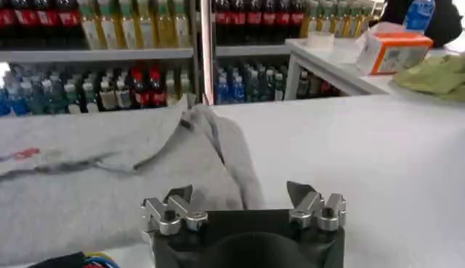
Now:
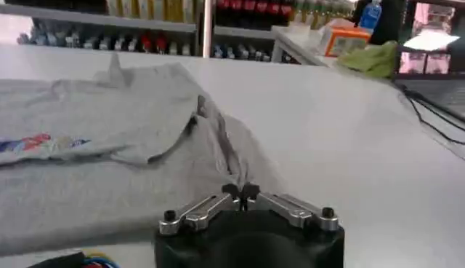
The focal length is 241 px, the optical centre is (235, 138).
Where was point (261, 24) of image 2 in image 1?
[270, 38]
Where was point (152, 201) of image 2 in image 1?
out of view
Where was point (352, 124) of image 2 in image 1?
out of view
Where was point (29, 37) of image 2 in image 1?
[2, 84]
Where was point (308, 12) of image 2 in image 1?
[323, 18]
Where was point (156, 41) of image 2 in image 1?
[149, 72]
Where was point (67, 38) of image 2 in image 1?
[44, 82]
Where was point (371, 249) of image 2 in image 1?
out of view
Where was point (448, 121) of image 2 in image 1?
out of view
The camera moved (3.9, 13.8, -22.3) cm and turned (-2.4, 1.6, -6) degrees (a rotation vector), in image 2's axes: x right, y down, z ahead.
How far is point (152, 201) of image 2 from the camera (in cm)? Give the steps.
Match in image 1: out of view, so can't triangulate
Depth by eye ≈ 24.3 cm
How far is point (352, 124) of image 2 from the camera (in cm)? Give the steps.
Match in image 1: out of view, so can't triangulate
Depth by eye ≈ 45.7 cm
